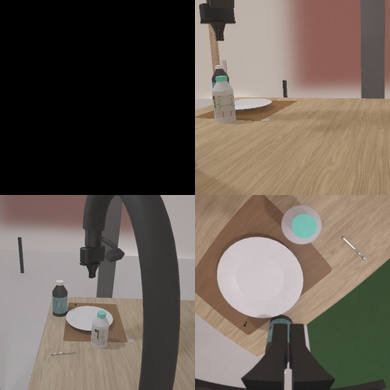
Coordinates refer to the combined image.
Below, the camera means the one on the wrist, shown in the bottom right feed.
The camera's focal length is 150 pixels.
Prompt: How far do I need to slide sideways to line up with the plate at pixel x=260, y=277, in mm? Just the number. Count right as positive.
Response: -63

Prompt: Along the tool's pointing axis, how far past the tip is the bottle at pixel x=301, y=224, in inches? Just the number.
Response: 4.0

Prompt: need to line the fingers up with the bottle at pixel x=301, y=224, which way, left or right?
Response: right

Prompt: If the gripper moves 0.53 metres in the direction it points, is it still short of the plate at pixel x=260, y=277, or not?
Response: No

